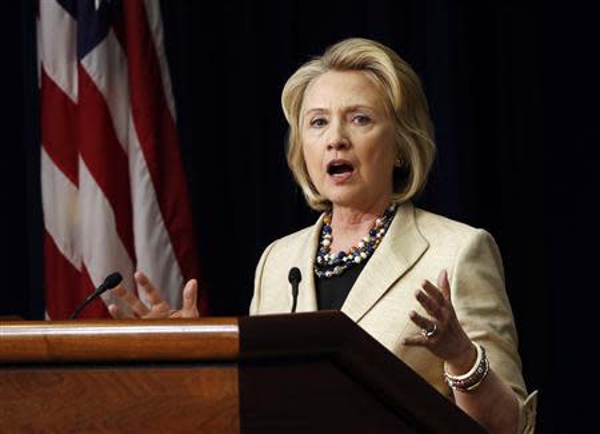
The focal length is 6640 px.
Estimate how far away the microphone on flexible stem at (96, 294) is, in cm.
889.2
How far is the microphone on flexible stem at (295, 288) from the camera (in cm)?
888.9
